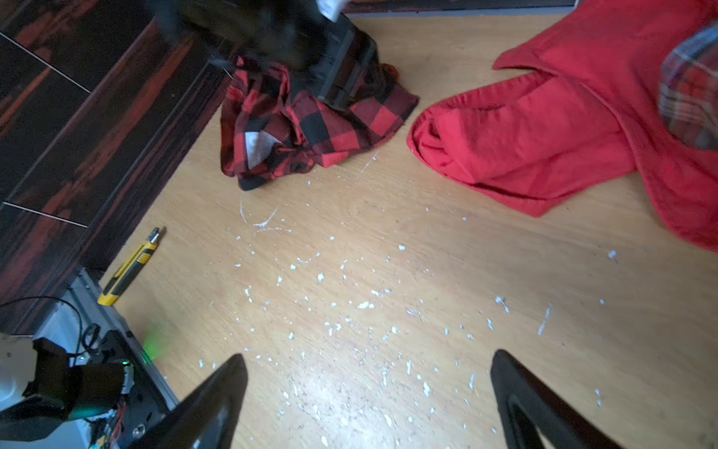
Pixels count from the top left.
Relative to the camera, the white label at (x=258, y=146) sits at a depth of 39 cm.
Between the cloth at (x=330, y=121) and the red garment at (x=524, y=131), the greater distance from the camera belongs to the cloth.
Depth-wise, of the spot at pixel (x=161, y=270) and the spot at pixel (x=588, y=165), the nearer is the spot at pixel (x=588, y=165).
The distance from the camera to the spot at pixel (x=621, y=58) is 25 cm.
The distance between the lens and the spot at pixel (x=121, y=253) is 52 cm.
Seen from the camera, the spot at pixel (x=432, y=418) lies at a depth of 24 cm.
